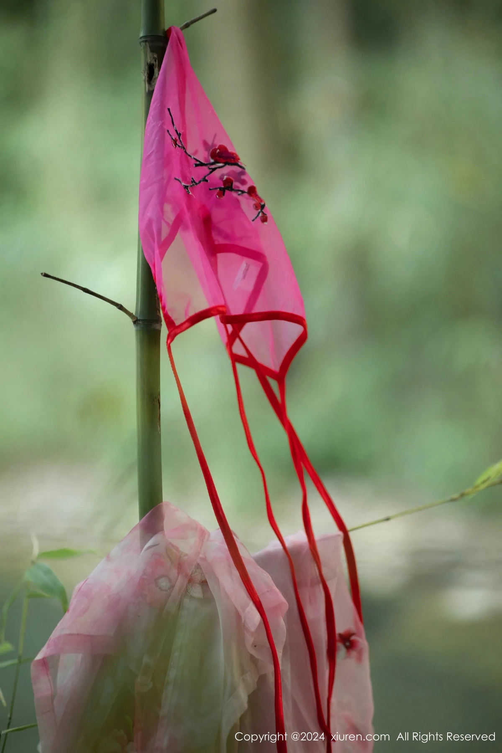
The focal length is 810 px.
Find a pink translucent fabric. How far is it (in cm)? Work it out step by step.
Location: (211, 223)
Edge pixels: (172, 30), (272, 370)
Size in the image = sqrt((272 - 172)^2 + (370 - 30)^2) = 354 px
Actual size: about 37.9 cm
Distance from the camera = focal length * actual size / size in the image = 810 * 37.9 / 354 = 86.7 cm
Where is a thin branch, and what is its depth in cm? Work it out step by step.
Location: (95, 295)
Edge pixels: (41, 272), (137, 317)
Size in the image = sqrt((137 - 41)^2 + (317 - 272)^2) = 106 px
Actual size: about 11.5 cm
Distance from the camera = focal length * actual size / size in the image = 810 * 11.5 / 106 = 87.9 cm
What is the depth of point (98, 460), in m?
1.19
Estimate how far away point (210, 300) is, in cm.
79.3
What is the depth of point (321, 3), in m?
1.22
